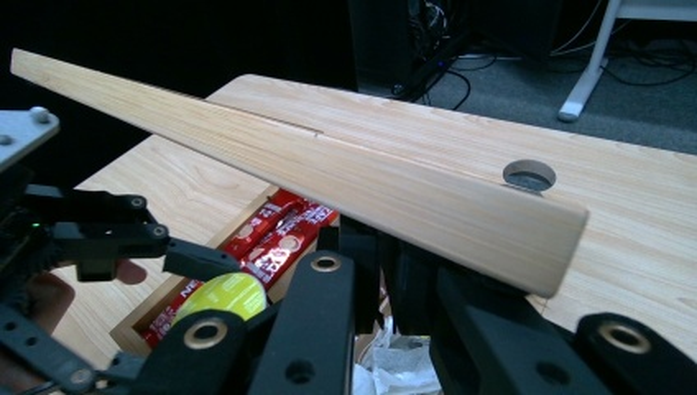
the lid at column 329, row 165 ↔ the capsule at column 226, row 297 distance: 13.9 centimetres
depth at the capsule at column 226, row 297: 18.5 centimetres
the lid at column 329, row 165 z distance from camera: 7.3 centimetres
